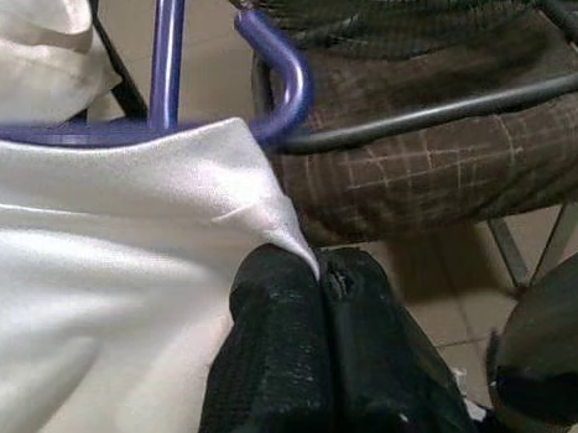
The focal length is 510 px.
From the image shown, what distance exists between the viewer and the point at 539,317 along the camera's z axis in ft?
1.410

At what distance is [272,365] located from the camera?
5.9cm

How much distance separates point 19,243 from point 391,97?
0.613m

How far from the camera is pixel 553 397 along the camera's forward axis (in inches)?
19.06

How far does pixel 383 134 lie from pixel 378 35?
145mm

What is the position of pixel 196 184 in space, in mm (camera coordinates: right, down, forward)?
(-17, -6, 91)

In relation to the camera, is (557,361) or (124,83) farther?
(124,83)

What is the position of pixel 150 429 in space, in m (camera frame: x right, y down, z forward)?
(-0.031, 0.048, 0.107)

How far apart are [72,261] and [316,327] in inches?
2.51

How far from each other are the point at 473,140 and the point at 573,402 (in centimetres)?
30.2

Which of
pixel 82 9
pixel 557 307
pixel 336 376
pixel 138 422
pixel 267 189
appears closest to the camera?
pixel 336 376

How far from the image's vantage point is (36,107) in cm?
25.3

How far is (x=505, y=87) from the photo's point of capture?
0.647 metres

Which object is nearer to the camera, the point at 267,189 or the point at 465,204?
the point at 267,189

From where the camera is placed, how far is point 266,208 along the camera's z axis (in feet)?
0.285

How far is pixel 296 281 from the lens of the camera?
0.243 ft

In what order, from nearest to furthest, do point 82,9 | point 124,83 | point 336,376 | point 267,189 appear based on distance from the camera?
point 336,376, point 267,189, point 82,9, point 124,83

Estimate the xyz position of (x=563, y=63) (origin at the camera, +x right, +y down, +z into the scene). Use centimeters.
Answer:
(35.1, -19.5, 64.5)

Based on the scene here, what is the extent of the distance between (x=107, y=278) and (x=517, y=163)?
58.8cm

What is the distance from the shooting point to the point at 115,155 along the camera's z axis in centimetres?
9.1

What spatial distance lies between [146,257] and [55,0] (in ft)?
0.910

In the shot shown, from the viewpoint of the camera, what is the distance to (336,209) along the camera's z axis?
0.626m

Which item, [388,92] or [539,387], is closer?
[539,387]
